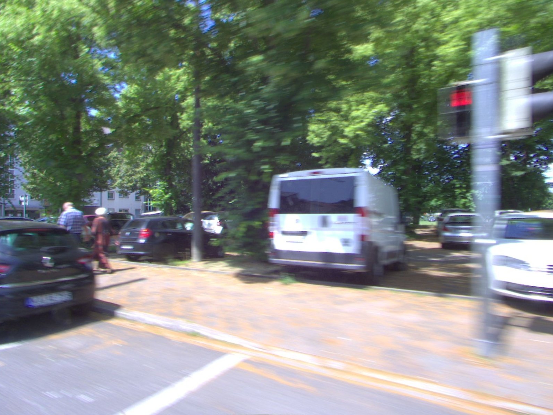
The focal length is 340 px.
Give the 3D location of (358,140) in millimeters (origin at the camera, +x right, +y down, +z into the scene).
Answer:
(4123, -3263, 17446)

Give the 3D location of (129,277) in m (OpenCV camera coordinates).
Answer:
(-3.40, 1.57, 7.69)

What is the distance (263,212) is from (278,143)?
194cm

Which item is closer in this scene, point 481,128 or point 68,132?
point 481,128

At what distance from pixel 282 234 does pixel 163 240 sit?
4.81 m

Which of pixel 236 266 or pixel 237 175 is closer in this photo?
pixel 237 175

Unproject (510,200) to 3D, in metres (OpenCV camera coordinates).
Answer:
(20.35, -0.57, 30.58)

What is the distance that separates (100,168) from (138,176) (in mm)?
7062

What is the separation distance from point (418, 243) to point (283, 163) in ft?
36.3

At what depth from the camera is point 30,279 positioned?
416 cm

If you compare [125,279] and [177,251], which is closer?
[125,279]

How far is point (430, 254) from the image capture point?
1254 cm

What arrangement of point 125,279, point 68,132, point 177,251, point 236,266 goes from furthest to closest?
point 68,132, point 177,251, point 236,266, point 125,279

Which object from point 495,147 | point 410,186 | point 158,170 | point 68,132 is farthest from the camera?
point 158,170

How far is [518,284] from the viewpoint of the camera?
15.9 ft

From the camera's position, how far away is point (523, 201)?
3274 centimetres

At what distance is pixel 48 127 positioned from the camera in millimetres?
11156

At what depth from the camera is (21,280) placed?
13.3ft

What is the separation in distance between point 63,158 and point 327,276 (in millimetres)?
11038

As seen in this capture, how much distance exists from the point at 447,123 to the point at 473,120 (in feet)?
0.76

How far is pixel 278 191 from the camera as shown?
7.15m

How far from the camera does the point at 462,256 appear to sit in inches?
474

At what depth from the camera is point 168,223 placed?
10832mm
